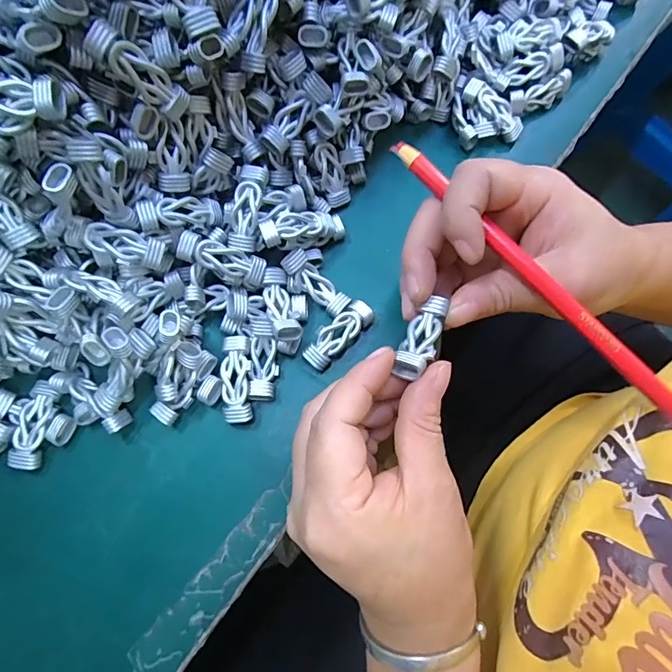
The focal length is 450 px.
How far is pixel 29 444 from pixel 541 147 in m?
0.35

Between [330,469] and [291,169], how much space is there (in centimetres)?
17.8

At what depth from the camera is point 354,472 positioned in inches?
6.43

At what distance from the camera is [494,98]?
280 millimetres

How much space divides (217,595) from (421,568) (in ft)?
0.38

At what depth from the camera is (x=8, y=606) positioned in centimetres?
22.4

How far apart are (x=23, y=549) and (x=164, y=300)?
0.15m

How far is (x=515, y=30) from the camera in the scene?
10.97 inches

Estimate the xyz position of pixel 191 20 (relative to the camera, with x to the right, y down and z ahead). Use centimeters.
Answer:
(-6.3, -13.6, 19.4)

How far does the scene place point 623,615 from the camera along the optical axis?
15.0 cm

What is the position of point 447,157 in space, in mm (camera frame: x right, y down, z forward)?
(73, -116, 293)

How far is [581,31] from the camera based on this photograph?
289 mm

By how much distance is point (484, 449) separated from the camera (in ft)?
1.21

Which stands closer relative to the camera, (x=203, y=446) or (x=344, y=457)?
(x=344, y=457)

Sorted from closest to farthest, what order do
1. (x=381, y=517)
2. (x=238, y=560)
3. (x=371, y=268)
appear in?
1. (x=381, y=517)
2. (x=238, y=560)
3. (x=371, y=268)

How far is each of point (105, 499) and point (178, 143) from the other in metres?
0.19

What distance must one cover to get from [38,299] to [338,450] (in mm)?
175

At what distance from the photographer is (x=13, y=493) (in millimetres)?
234

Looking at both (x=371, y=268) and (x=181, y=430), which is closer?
(x=181, y=430)

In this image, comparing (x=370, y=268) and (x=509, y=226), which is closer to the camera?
(x=509, y=226)

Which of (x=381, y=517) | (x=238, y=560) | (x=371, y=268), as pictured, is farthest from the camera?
(x=371, y=268)

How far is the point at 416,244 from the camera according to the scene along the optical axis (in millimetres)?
208

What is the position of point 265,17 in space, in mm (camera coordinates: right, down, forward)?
(-33, -151, 214)
